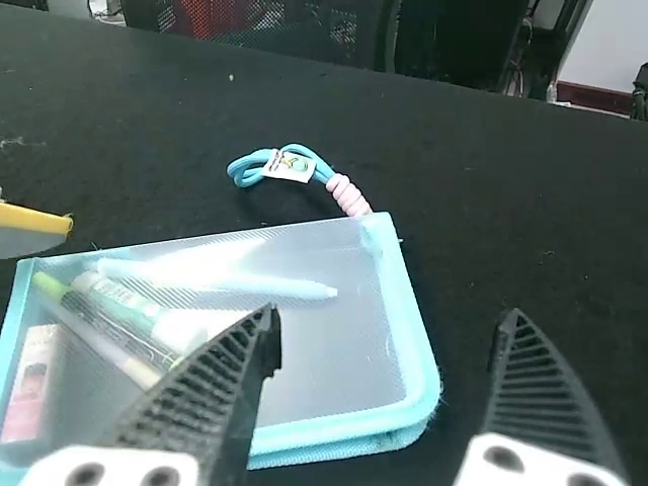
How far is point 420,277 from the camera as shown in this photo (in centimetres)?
28.9

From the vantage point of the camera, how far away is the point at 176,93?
1.352 feet

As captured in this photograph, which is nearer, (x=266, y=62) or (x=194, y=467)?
(x=194, y=467)

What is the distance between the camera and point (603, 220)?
0.31 meters

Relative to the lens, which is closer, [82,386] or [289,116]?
[82,386]

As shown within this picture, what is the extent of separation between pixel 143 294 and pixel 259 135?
16.3 cm

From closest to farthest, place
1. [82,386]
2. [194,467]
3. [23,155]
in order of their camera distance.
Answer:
[194,467] → [82,386] → [23,155]

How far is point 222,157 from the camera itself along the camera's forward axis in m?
0.36

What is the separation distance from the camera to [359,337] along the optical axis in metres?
0.26

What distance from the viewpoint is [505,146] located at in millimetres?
359

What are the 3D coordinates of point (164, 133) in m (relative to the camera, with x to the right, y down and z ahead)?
(-0.126, -0.088, 0.381)

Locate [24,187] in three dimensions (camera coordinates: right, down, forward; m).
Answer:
(-0.220, -0.039, 0.347)

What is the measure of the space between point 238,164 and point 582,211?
24.3cm

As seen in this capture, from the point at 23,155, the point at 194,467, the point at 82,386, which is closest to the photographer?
the point at 194,467

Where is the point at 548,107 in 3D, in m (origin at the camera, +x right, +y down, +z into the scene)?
(0.193, -0.110, 0.385)

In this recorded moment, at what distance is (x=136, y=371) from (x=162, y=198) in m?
0.13

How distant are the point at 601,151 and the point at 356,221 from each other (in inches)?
8.17

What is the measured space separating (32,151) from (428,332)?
0.34m

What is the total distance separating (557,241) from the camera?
0.30 metres

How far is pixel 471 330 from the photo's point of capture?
26.6 centimetres

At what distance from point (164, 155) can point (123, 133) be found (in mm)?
48

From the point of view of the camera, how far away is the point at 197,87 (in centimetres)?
41.7
